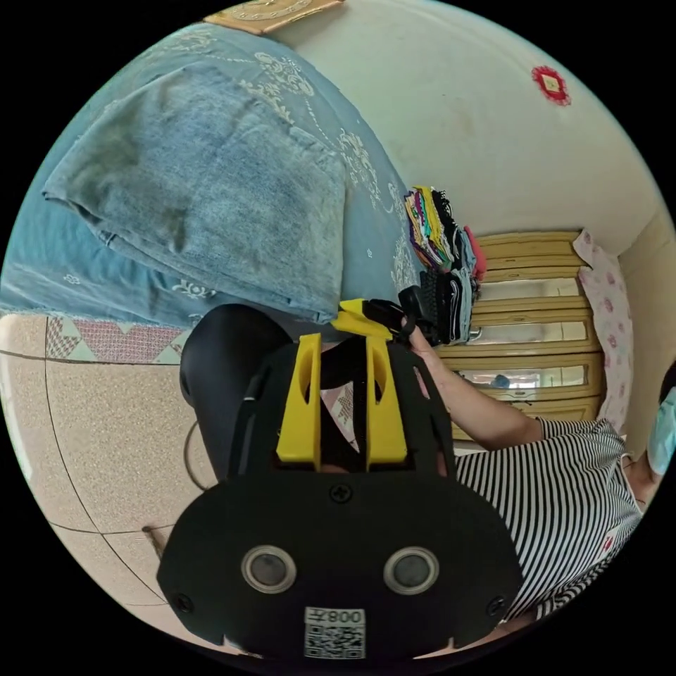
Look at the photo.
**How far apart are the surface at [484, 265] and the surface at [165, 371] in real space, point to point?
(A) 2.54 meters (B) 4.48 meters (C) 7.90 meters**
A

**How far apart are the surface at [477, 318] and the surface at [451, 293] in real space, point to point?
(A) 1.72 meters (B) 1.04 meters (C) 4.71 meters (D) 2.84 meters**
B

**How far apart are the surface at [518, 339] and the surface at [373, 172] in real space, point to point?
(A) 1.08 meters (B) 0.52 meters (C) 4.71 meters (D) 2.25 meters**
D

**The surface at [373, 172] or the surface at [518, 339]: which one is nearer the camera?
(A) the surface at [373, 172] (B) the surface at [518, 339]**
A

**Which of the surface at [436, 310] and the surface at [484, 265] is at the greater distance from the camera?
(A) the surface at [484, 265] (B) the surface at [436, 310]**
A

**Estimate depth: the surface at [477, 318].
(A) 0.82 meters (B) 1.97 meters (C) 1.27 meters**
B

